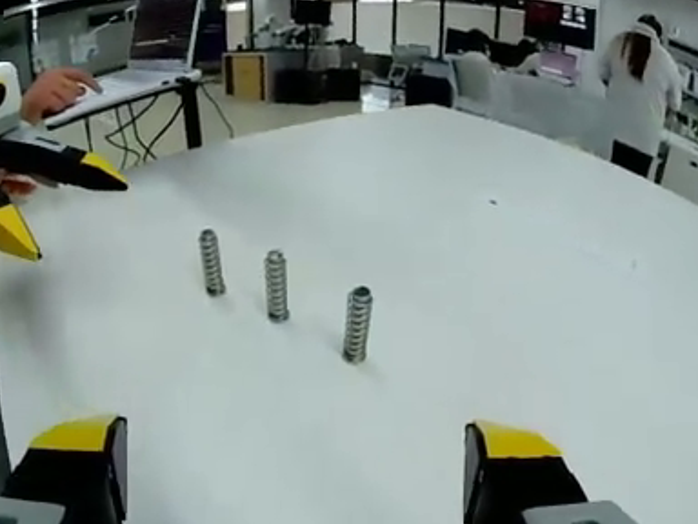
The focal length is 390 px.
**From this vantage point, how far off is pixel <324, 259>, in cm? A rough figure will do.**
37 cm

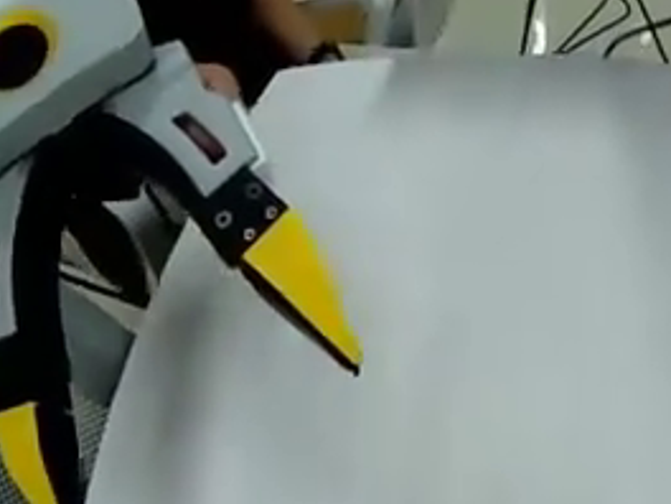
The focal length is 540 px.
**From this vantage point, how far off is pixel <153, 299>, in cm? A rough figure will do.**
32 cm

